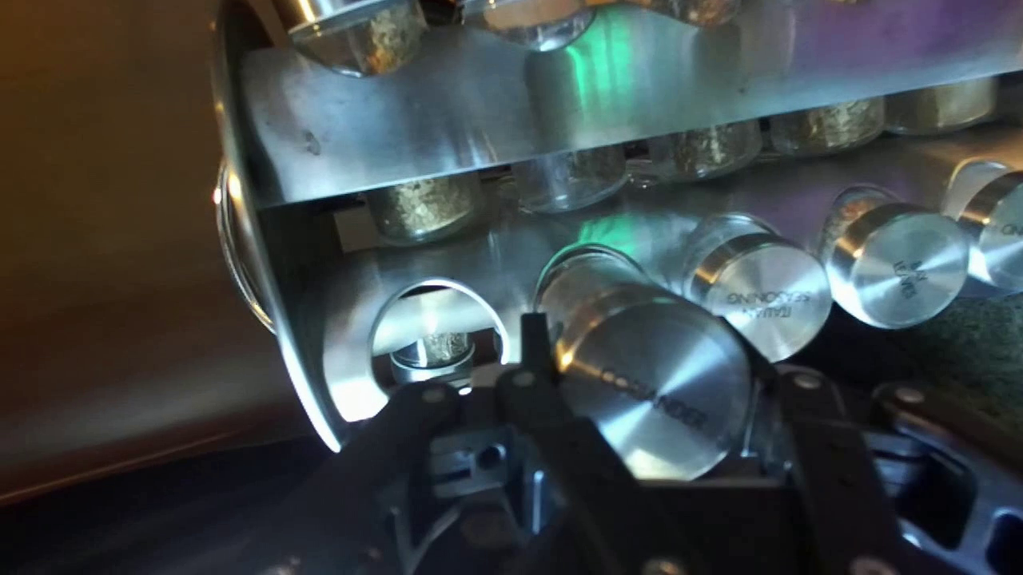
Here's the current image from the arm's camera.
[request] Looking at the silver lid at (897, 262), how wide is it (metres)? Tell me briefly.
[reply] 0.045 m
[request] Tell me the distance from the viewpoint to the silver lid at (897, 262). Measure in metres. Tell me briefly.
[reply] 0.202 m, roughly.
[request] Please report the distance between the lens and the jar at (833, 128). Measure in metres. Tell me briefly.
[reply] I'd say 0.234 m.
